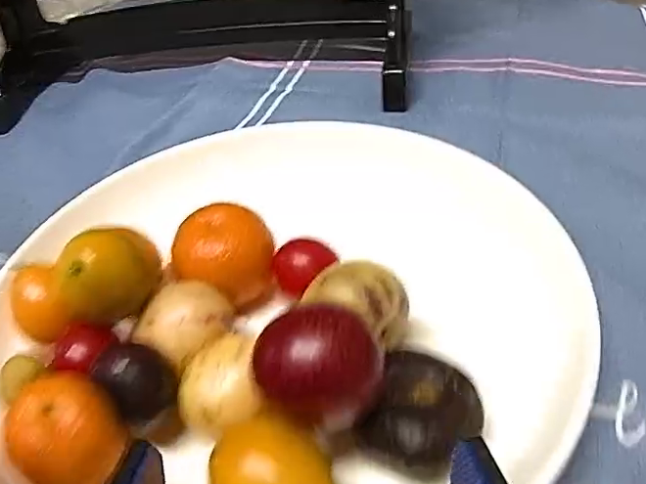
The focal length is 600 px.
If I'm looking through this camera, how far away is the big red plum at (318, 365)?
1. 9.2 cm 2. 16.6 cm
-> 2.
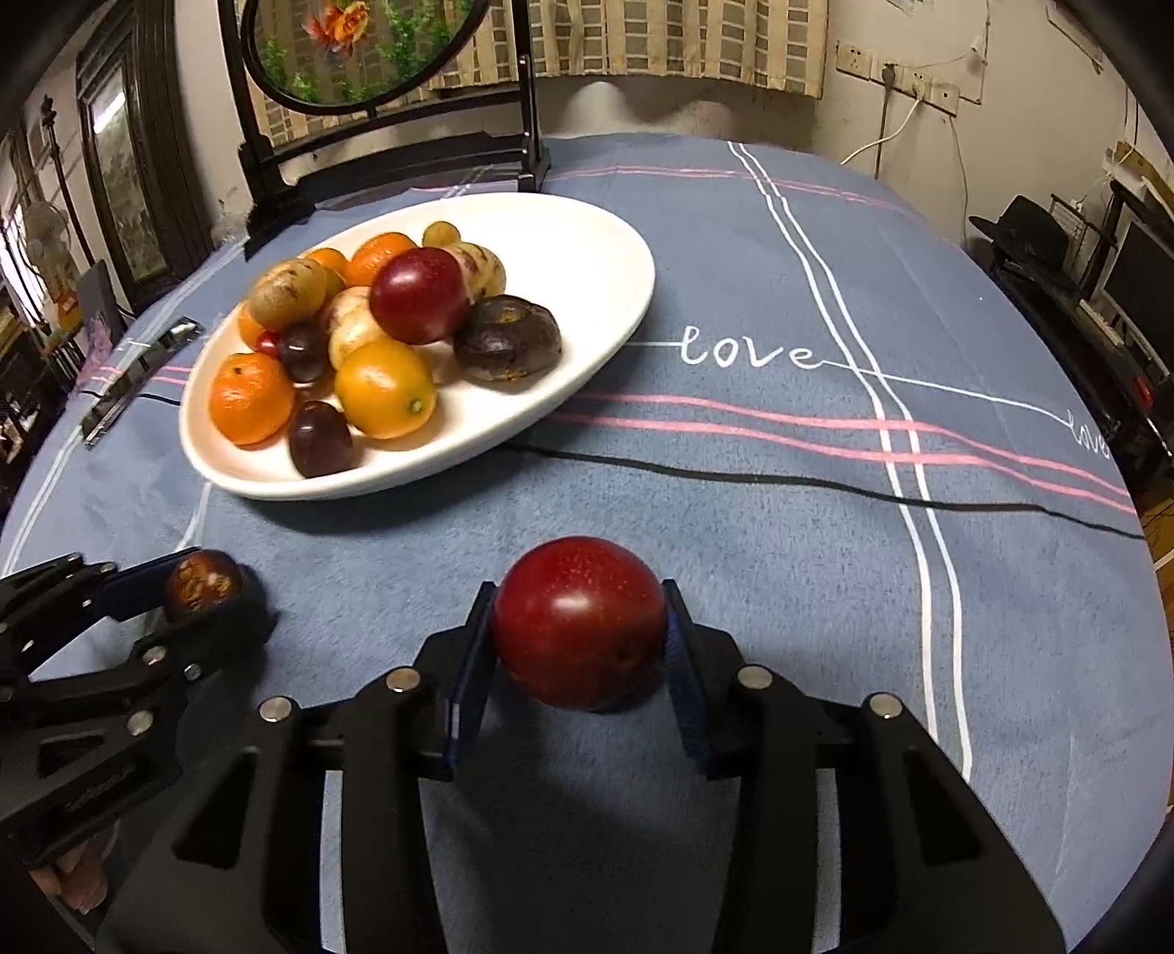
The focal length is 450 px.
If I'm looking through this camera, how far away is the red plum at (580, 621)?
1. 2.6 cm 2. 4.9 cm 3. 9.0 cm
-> 3.
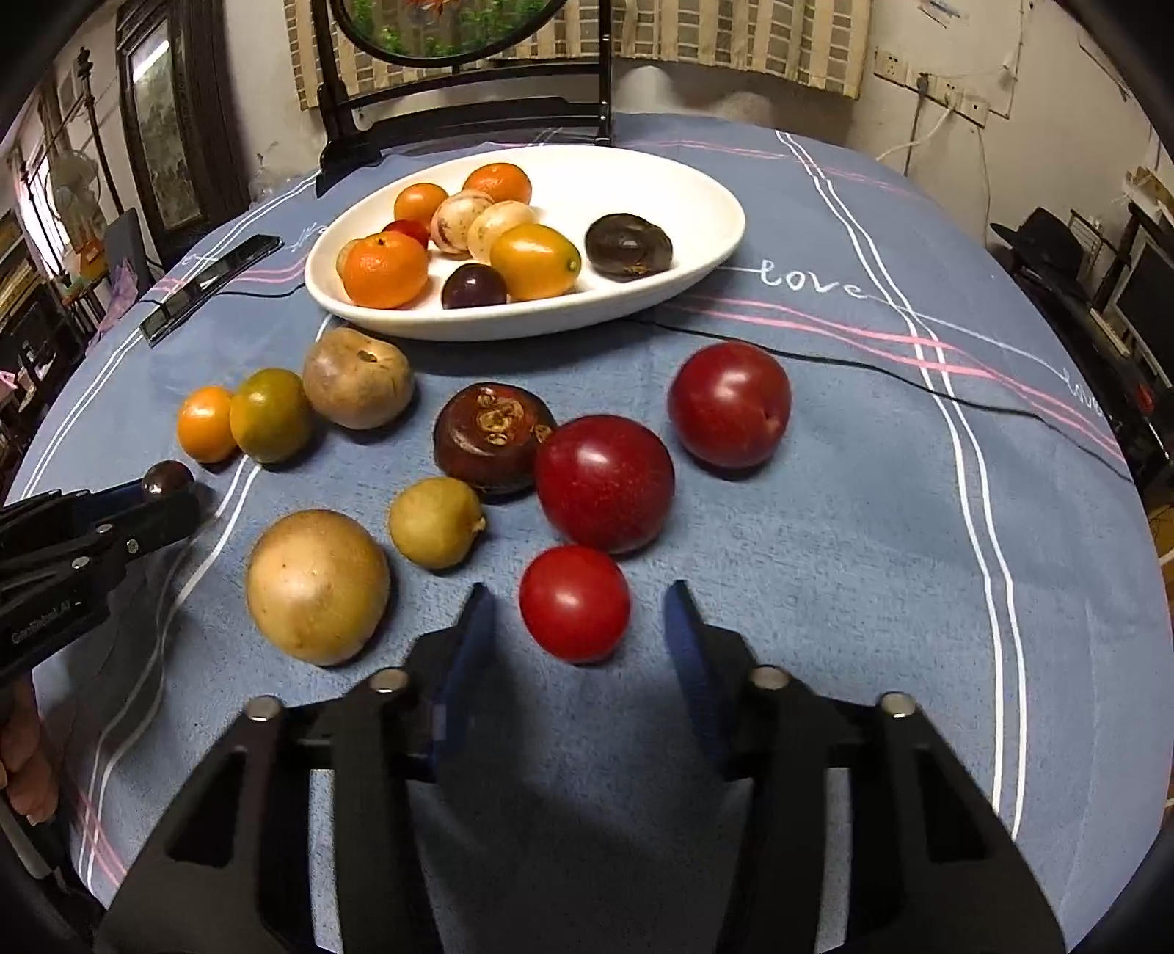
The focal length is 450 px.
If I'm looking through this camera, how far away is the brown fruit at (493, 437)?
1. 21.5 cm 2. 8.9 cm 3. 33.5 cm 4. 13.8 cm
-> 4.
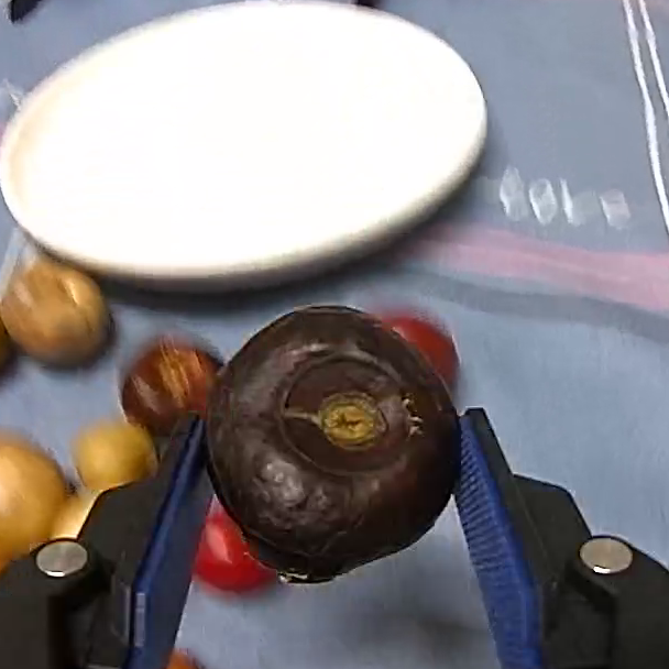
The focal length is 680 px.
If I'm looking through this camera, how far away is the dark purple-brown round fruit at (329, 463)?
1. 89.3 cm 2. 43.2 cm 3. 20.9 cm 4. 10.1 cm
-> 4.
